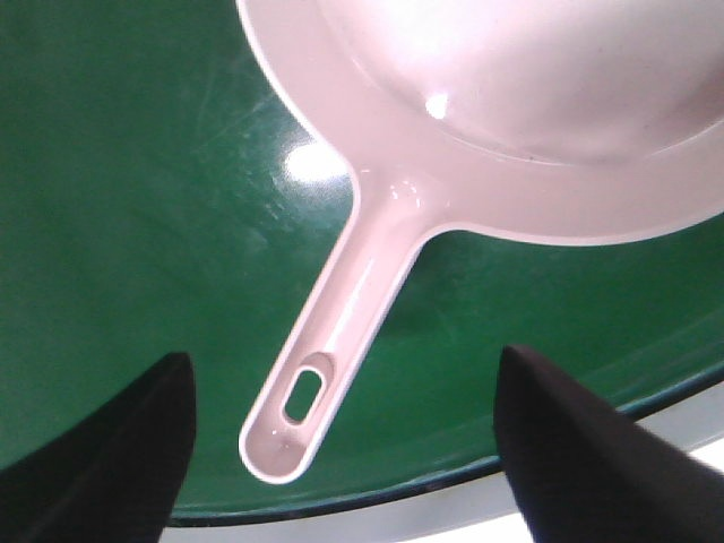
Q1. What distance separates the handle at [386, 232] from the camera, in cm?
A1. 20.6 centimeters.

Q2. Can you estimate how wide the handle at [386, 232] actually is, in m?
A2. 0.029 meters.

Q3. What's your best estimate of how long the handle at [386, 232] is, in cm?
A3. 12.9 centimeters.

